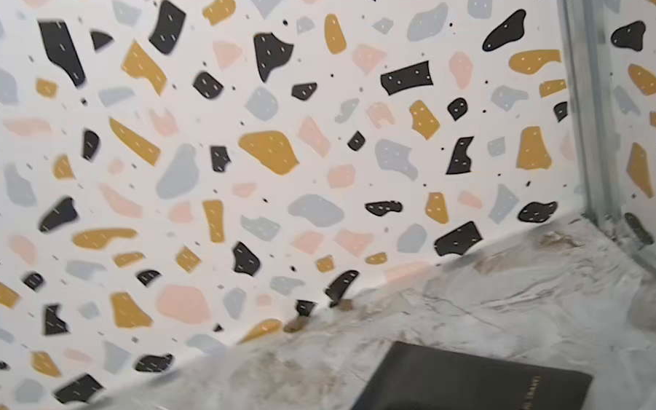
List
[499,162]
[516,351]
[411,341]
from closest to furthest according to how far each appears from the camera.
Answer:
[516,351]
[411,341]
[499,162]

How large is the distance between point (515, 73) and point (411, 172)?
148 mm

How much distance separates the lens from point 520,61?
51.2cm

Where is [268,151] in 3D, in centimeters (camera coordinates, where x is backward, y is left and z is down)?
(-52.9, 6.2, -5.2)

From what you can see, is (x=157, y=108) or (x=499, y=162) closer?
(x=157, y=108)

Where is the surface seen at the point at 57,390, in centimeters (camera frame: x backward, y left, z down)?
(-61.9, 33.3, 21.5)

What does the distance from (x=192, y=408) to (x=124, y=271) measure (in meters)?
0.164

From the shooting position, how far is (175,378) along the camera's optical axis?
576 millimetres

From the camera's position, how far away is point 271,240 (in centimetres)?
56.8

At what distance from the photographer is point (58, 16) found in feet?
1.528

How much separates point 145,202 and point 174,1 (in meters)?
0.195

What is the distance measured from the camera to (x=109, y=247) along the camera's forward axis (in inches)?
21.84

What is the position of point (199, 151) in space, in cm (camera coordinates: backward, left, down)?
(-52.2, 13.3, -5.1)

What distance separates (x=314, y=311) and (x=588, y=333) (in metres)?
0.314

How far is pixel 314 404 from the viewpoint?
0.457m

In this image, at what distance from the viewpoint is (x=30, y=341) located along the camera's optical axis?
1.936 feet

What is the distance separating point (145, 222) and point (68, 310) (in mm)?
143

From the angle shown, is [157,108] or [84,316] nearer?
[157,108]

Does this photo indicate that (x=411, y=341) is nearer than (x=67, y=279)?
Yes

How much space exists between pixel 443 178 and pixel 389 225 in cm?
8.0

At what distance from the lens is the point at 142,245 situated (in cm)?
55.8

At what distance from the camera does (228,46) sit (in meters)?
0.486

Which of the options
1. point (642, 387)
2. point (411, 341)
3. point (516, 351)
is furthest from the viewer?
point (411, 341)
